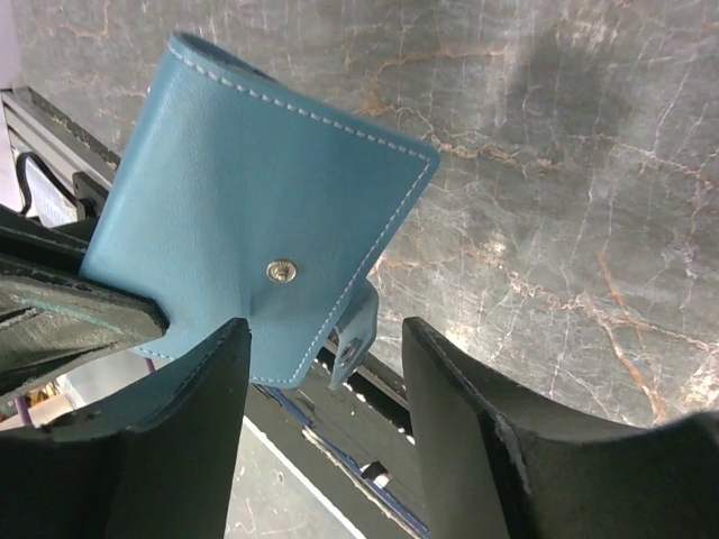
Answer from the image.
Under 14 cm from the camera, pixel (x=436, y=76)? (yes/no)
No
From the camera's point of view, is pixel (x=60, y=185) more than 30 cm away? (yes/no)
Yes
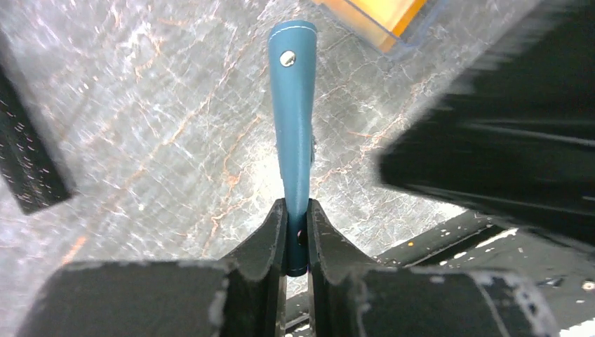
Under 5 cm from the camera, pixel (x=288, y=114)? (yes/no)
No
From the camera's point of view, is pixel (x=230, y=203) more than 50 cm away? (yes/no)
No
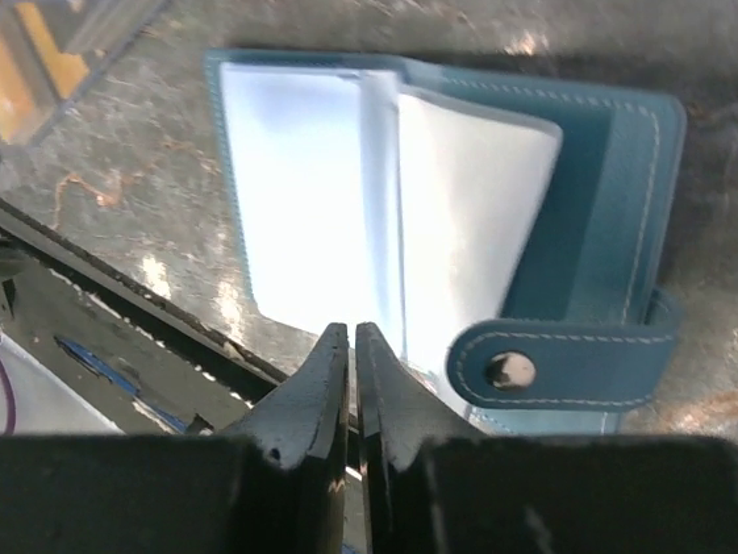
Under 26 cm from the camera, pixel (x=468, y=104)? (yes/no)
Yes
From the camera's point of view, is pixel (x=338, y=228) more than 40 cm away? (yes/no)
No
